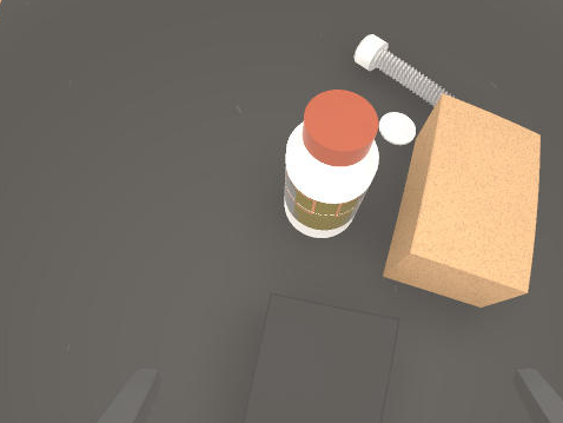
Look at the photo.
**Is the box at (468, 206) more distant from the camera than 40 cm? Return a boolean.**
false

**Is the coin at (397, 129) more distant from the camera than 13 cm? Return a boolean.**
true

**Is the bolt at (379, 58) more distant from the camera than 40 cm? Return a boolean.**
false

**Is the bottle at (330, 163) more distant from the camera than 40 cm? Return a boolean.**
false

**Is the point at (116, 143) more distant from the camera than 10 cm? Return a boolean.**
true

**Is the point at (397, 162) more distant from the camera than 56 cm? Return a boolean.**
false

